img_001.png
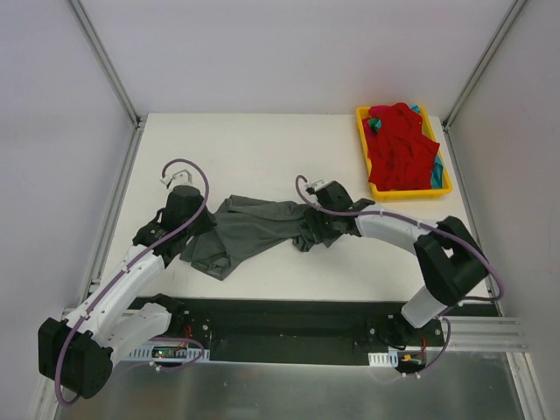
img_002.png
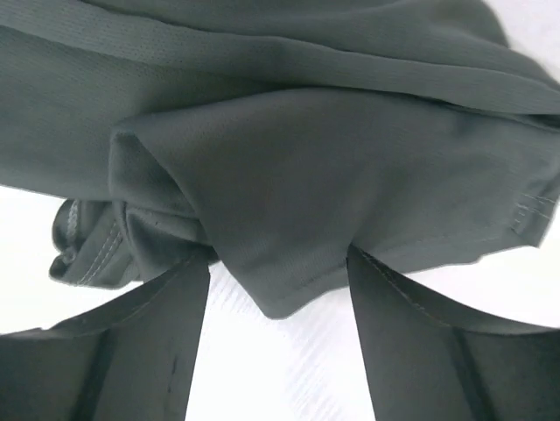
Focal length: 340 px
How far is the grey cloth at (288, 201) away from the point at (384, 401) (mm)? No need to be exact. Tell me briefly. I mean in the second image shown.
The distance is about 71mm.
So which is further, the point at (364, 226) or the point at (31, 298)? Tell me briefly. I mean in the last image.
The farther one is the point at (31, 298).
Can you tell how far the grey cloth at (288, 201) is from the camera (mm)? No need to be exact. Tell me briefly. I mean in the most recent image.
It's about 127mm away.
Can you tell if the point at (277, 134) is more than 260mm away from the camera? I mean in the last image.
No.
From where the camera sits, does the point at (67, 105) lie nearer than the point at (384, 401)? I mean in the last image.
No.
